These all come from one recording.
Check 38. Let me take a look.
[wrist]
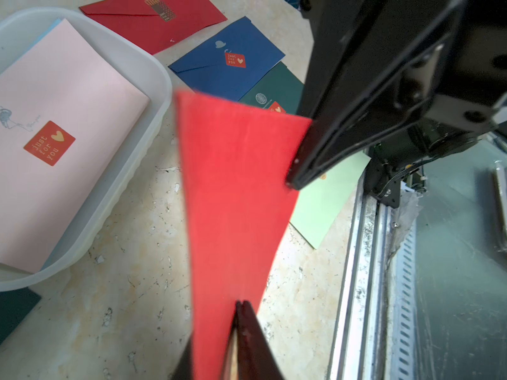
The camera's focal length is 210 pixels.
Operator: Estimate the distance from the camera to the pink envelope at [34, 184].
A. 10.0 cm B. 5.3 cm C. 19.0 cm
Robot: C
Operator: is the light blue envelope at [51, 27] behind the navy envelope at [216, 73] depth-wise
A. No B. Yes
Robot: A
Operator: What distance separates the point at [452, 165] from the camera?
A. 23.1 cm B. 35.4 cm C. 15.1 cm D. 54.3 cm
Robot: D
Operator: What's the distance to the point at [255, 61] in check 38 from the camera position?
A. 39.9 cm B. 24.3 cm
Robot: A
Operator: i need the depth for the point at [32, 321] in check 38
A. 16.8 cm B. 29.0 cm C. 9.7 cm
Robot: A
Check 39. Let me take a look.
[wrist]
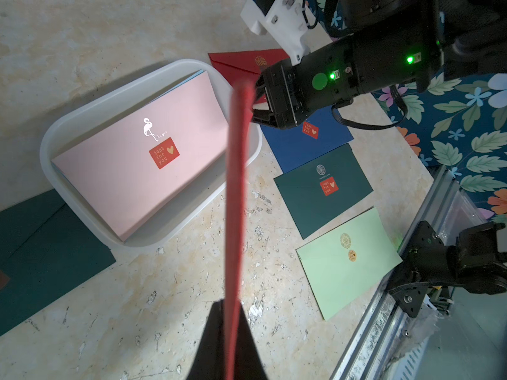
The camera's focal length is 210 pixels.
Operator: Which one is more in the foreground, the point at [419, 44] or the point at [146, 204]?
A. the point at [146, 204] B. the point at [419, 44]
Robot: B
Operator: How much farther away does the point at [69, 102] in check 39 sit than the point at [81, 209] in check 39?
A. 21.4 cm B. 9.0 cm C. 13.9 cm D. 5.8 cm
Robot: D
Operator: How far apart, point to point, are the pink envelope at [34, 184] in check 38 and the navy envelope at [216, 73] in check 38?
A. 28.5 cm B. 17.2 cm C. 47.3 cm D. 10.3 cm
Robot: A
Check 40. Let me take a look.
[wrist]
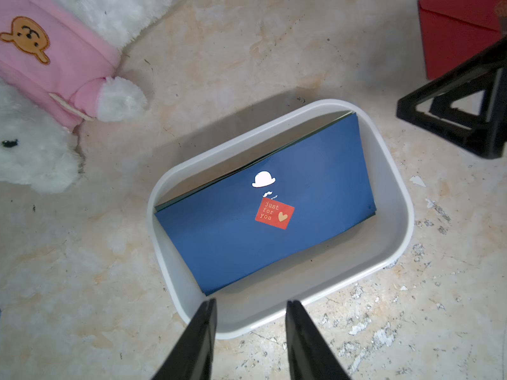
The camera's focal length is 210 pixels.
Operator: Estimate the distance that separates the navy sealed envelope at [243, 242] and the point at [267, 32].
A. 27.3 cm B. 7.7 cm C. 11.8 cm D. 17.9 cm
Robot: A
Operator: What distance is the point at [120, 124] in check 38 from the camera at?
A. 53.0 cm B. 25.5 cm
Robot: B
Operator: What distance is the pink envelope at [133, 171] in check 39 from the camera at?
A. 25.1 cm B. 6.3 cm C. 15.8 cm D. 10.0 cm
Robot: A
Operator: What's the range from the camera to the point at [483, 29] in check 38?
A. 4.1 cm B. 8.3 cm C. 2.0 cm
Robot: B
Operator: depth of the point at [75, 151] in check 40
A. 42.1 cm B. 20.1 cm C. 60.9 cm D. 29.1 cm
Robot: D
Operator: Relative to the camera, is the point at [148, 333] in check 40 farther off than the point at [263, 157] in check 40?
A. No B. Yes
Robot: B
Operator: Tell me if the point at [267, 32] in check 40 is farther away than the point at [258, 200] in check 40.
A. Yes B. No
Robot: A
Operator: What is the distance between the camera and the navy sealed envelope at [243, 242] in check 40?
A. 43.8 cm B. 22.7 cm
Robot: B
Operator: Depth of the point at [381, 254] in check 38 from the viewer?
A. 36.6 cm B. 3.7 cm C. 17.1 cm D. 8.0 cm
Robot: A
